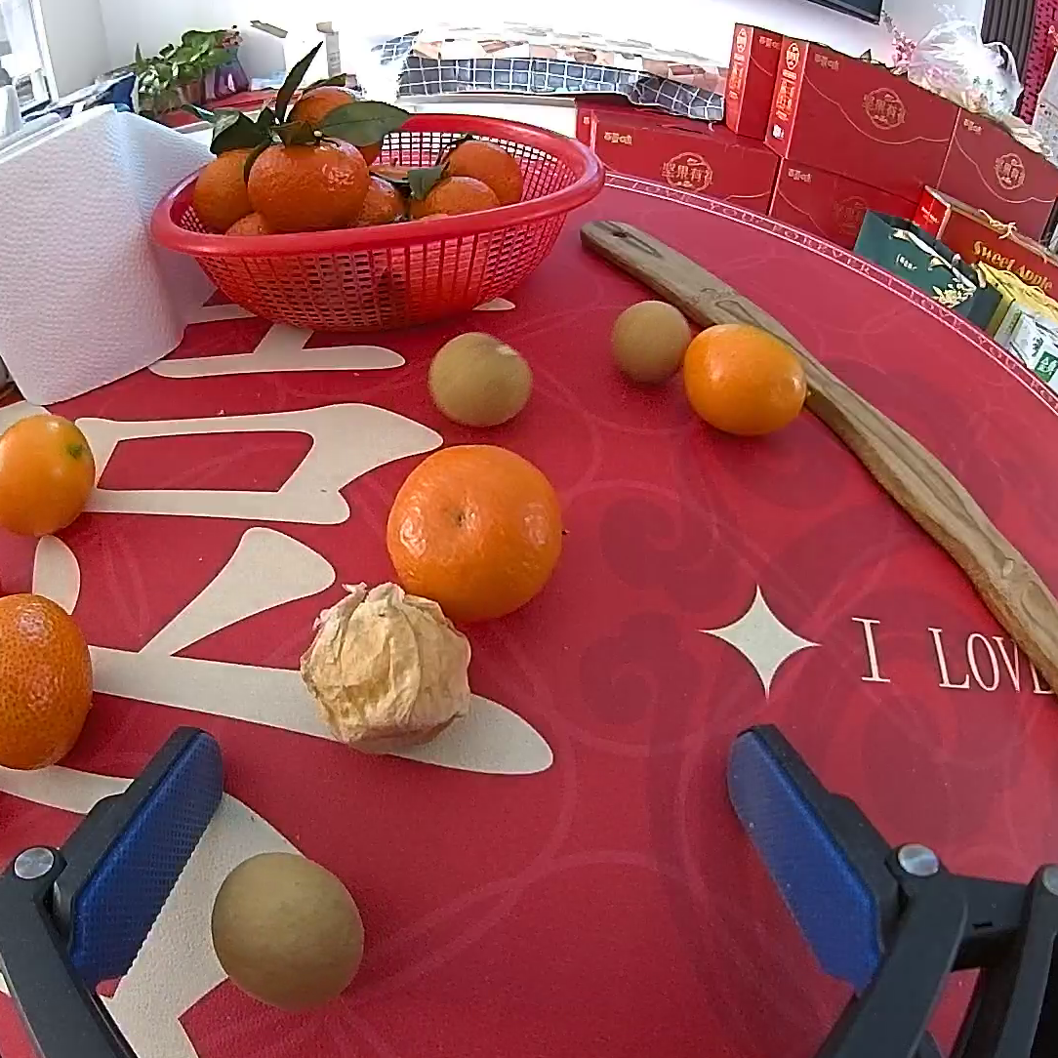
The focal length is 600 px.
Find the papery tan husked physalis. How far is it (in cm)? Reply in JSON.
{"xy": [386, 666], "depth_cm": 9.8}
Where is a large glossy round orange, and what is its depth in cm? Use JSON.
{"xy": [474, 532], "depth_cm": 11.1}
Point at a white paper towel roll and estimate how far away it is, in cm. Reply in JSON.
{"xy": [50, 259], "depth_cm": 14.4}
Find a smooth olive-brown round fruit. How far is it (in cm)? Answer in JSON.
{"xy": [286, 929], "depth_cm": 7.4}
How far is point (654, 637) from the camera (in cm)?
12.9
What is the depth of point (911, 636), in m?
0.126
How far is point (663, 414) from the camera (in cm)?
17.2
